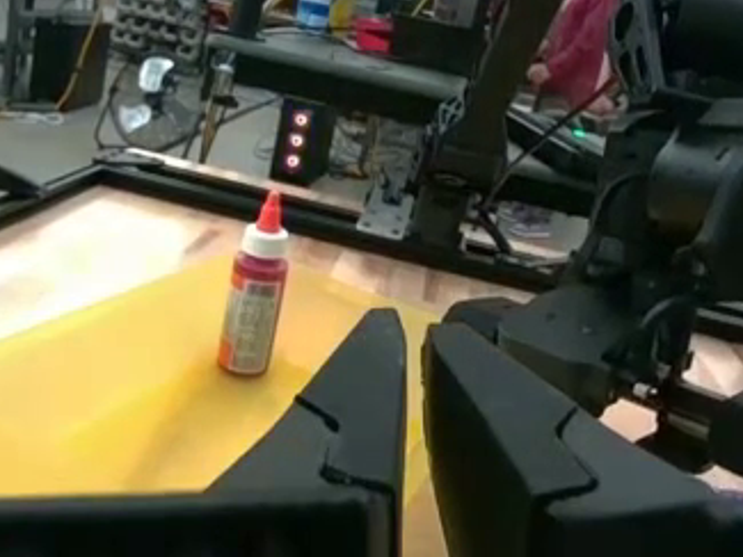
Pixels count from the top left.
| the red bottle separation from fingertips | 14.3 inches |
